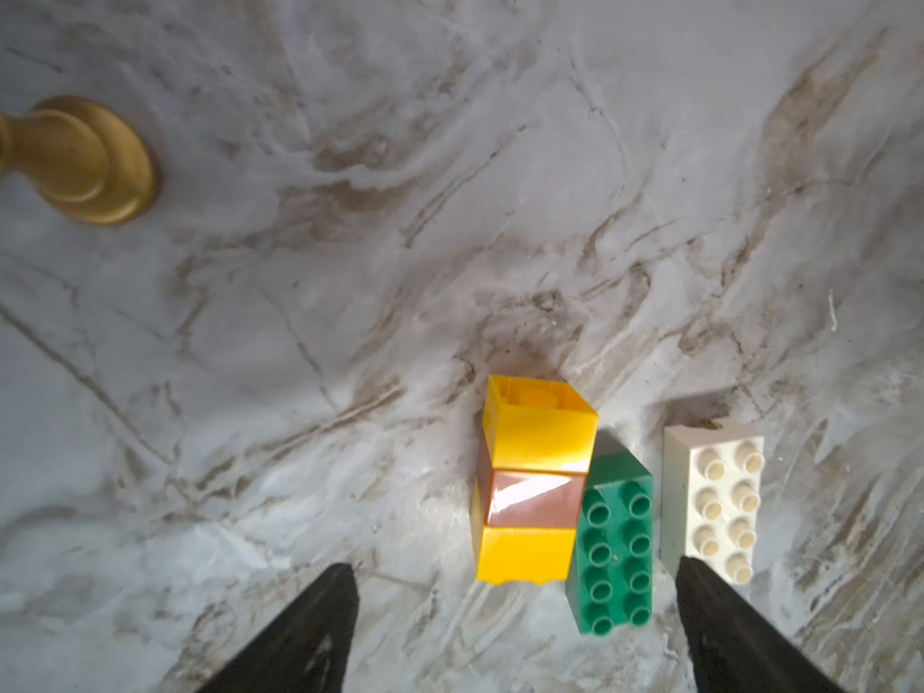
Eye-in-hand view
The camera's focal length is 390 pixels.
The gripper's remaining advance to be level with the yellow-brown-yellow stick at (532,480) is 32 millimeters.
